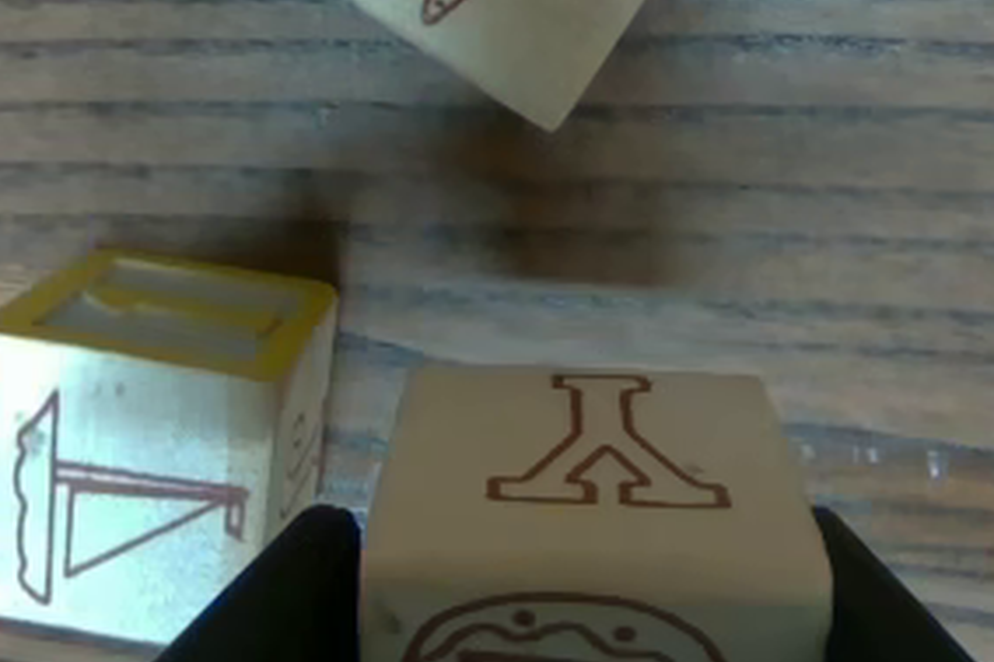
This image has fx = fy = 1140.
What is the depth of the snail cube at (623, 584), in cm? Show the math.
Physical size ≈ 2.9 cm
Edges: (365, 584), (831, 584)
Apparent size = 831 - 365 = 466 px
Depth = focal length * physical size / apparent size = 1140 * 2.9 / 466 = 7.1 cm
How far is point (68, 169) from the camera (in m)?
0.134
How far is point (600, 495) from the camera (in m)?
0.078
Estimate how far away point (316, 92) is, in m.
0.130
